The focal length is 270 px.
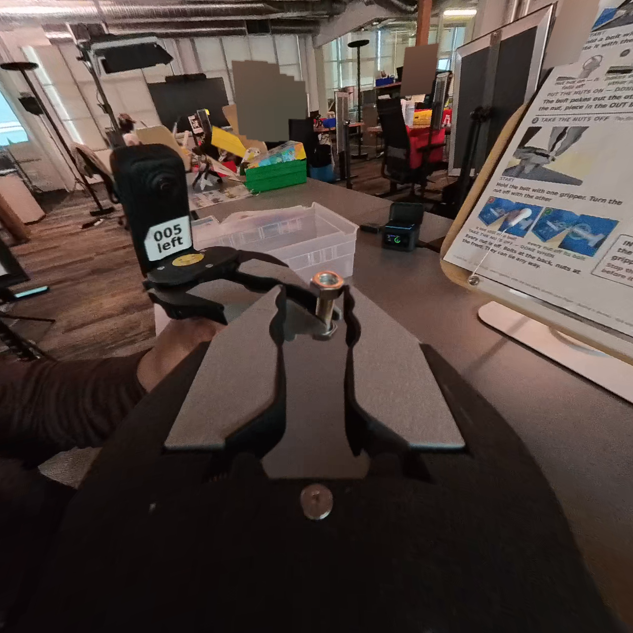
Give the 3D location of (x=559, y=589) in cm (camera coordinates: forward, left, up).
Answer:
(4.4, -3.8, -4.3)

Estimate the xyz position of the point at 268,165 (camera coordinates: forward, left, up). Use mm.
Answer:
(1170, 209, 657)

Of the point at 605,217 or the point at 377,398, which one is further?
the point at 605,217

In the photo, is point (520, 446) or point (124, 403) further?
point (124, 403)

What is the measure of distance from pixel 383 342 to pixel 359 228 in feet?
2.320

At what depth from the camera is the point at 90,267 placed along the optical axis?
2808mm

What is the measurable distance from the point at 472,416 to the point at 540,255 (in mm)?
317

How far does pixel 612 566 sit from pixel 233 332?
1.014ft

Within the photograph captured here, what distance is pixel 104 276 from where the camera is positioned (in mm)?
2587

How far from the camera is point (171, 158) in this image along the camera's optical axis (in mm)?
189

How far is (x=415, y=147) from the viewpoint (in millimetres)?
2340

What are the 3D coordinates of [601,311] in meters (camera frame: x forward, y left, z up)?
(0.254, -0.265, 0.006)

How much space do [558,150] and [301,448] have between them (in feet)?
1.371

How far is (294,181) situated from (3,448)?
126.4cm

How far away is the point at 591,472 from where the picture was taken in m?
0.242

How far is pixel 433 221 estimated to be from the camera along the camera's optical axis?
2.435 ft

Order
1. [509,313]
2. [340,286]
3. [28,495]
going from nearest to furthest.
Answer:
[340,286] → [28,495] → [509,313]

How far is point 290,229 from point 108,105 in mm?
1323

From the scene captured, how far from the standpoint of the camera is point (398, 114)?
2.213 meters

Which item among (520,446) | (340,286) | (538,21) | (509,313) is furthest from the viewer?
(538,21)

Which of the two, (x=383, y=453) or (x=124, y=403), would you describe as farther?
(x=124, y=403)

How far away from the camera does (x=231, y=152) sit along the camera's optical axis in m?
1.711

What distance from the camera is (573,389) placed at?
1.004 ft
